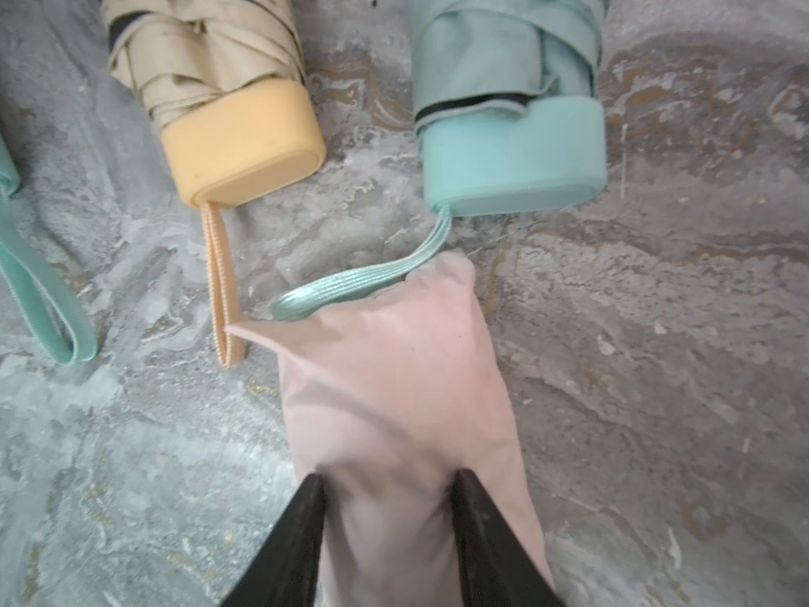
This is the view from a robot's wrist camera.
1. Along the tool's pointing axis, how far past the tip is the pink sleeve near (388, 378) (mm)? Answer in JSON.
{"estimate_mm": 11}
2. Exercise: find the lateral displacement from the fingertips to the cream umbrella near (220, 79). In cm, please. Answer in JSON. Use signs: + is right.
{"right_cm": -6}
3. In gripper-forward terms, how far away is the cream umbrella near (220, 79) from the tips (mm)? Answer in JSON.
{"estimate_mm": 67}
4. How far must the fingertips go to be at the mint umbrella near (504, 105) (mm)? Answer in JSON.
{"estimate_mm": 107}
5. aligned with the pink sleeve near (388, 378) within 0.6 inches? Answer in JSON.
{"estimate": false}
